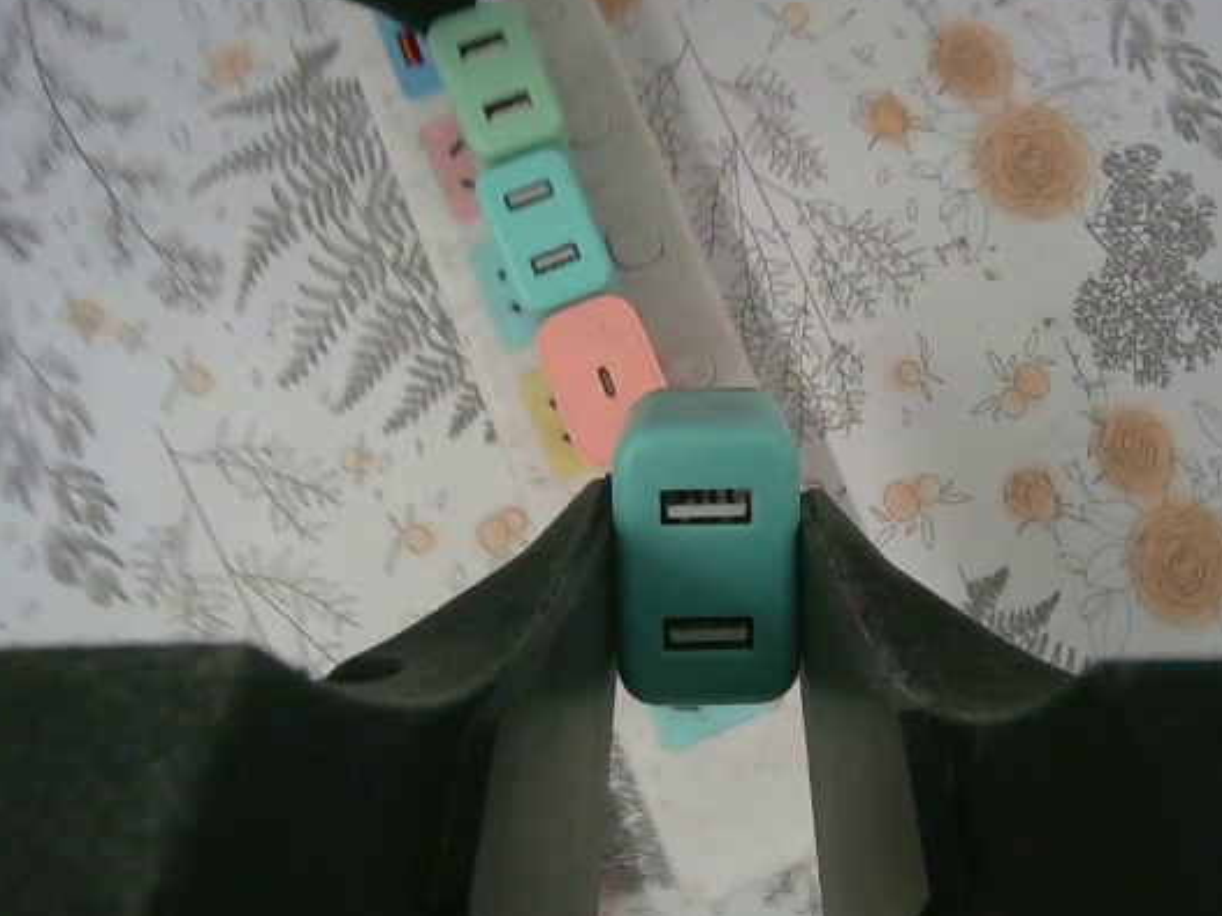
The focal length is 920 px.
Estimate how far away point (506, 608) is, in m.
0.09
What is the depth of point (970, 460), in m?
0.31
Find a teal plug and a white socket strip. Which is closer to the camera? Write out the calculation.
Teal plug: at (708, 460), depth ≈ 12.4 cm
White socket strip: at (729, 798), depth ≈ 25.9 cm
Comparison: 12.4 < 25.9
Closer: teal plug
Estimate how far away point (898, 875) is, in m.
0.06
